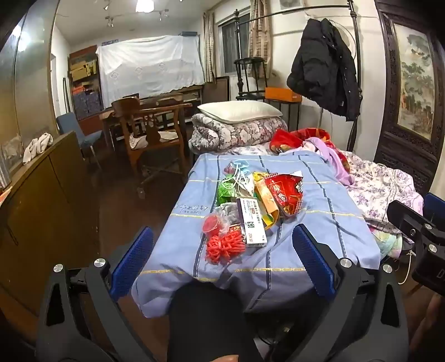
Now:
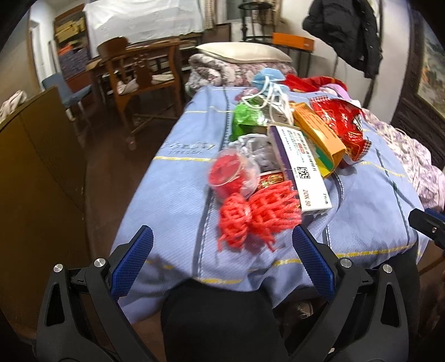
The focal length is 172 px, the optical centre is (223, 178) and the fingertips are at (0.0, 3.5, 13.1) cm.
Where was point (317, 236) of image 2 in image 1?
[259, 258]
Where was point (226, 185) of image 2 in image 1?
[211, 231]
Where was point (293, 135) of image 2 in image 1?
[249, 203]
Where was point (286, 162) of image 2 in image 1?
[241, 219]
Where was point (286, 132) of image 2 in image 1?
[246, 201]
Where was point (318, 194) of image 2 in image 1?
[258, 235]
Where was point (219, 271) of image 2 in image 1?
[206, 274]
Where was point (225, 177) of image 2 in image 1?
[210, 227]
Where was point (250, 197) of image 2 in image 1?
[221, 237]
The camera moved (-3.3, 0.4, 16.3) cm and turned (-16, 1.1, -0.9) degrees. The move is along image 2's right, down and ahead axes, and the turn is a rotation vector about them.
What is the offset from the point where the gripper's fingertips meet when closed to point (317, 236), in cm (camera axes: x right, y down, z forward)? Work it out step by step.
Same point in image 1: (259, 258)
Lens distortion: too large to triangulate
Depth ~ 14.1 cm
Right of the camera ~ 9.1 cm
Down from the camera ~ 5.6 cm
Offset = (right, down, depth) - fingertips = (9.1, 5.6, 14.1) - (0.0, 3.5, 13.1) = (9.1, 2.1, 1.0) cm
Would closing now pinch that exact spot? no
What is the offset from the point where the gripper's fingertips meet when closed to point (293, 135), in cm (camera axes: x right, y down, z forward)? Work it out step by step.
Same point in image 1: (249, 203)
Lens distortion: too large to triangulate
Depth ~ 17.8 cm
Right of the camera ~ 7.9 cm
Down from the camera ~ -4.8 cm
Offset = (right, down, depth) - fingertips = (7.9, -4.8, 17.8) - (0.0, 3.5, 13.1) = (7.9, -8.3, 4.7) cm
Would closing now pinch that exact spot? no
